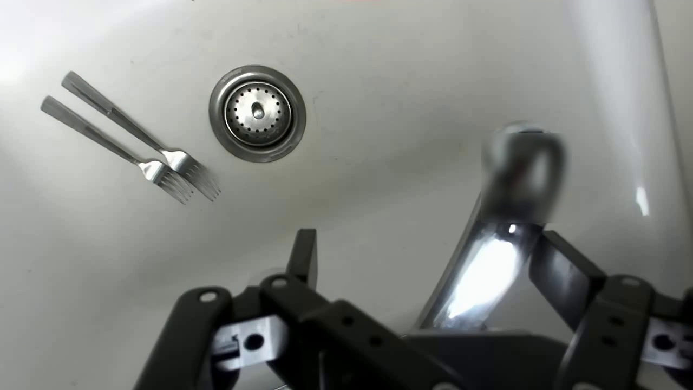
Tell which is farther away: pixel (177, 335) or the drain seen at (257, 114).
the drain seen at (257, 114)
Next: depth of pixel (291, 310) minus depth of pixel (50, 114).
-13.6 inches
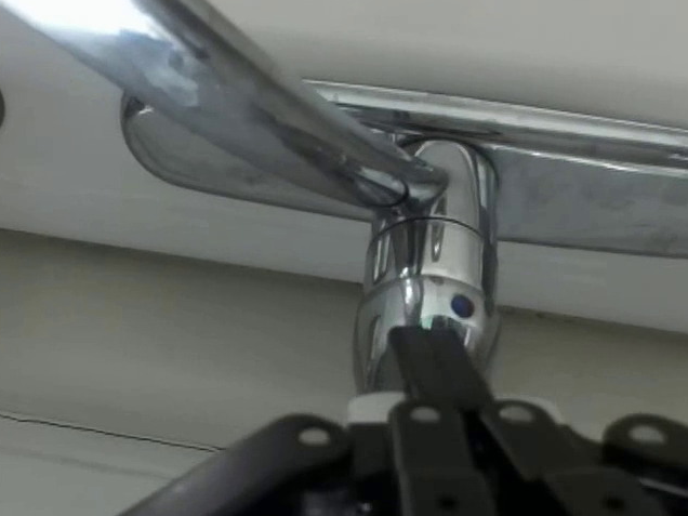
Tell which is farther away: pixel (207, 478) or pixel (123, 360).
pixel (123, 360)
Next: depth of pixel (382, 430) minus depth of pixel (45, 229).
-9.6 inches
